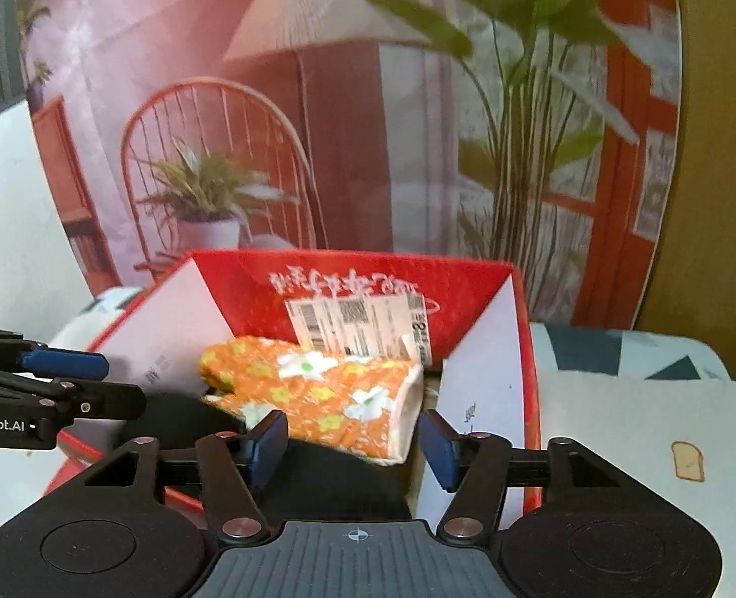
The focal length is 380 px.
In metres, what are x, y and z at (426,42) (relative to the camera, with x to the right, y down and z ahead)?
(0.072, -0.311, 0.375)

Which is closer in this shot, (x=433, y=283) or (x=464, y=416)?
(x=464, y=416)

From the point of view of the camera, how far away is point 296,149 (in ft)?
1.645

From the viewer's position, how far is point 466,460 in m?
0.091

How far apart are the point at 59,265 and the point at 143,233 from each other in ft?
1.734

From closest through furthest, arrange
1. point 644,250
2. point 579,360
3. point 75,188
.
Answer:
point 579,360, point 644,250, point 75,188

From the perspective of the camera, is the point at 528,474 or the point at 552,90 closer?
the point at 528,474

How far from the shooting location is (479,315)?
0.992ft

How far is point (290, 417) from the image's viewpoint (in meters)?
0.256

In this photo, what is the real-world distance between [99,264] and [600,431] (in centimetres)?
101.3

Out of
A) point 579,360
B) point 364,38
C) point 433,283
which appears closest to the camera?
point 433,283

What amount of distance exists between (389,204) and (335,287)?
0.239m

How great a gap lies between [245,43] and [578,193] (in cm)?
48.7

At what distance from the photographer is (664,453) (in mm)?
243

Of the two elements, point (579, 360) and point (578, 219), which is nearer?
point (579, 360)

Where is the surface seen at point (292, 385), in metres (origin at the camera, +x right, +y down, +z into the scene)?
(-0.061, 0.069, 0.292)

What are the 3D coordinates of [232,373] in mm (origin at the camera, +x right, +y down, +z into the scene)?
(-113, 62, 298)

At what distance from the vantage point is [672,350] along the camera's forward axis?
35.5 cm

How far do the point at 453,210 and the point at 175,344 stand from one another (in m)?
0.381

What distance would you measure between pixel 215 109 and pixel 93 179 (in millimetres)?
373

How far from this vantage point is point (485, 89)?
1.278 feet

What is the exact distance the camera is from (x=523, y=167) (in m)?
0.429

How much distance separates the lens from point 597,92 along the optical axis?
341 millimetres
